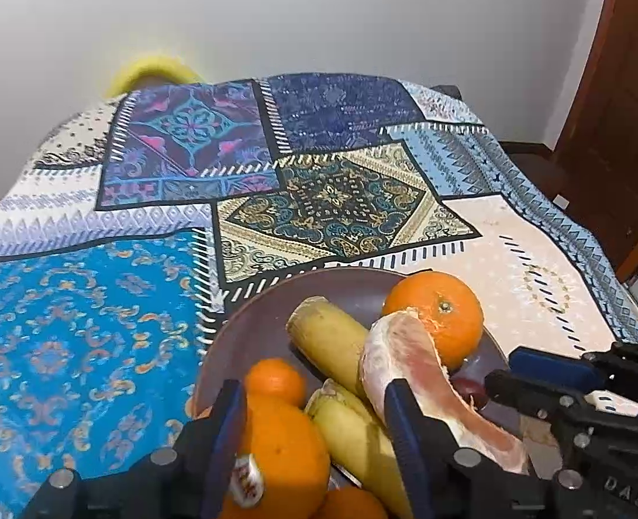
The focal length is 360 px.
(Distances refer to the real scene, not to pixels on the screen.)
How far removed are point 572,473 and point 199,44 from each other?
4.167 ft

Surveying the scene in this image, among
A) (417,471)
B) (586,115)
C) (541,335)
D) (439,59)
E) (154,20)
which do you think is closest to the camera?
(417,471)

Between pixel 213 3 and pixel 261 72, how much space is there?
312 millimetres

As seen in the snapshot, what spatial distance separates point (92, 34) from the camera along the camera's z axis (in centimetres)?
79.3

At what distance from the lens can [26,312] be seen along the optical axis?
0.21 metres

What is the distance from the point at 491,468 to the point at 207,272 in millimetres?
255

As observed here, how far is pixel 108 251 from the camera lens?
28.5 centimetres

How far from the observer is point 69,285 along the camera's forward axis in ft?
0.82

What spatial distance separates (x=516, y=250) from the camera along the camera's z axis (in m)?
0.31

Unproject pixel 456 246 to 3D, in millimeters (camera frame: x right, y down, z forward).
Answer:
(124, -13, 310)

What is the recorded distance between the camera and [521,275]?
28.6cm

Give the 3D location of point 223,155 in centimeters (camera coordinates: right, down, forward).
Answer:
(-11.2, -12.4, 40.4)

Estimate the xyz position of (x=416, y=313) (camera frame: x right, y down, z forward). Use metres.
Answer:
(0.053, 0.029, 0.190)

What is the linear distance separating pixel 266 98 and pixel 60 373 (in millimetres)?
436

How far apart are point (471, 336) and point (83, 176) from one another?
1.313ft

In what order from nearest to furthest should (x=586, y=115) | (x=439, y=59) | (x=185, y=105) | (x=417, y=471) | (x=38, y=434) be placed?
(x=417, y=471), (x=38, y=434), (x=185, y=105), (x=439, y=59), (x=586, y=115)

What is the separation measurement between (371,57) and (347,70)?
0.358ft

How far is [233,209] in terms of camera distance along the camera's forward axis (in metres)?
0.35

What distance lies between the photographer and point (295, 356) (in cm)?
21.1

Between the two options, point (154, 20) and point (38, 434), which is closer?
point (38, 434)

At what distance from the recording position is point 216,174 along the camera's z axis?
38.3cm

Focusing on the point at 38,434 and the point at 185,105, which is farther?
the point at 185,105

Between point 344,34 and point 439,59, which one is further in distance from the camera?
point 439,59
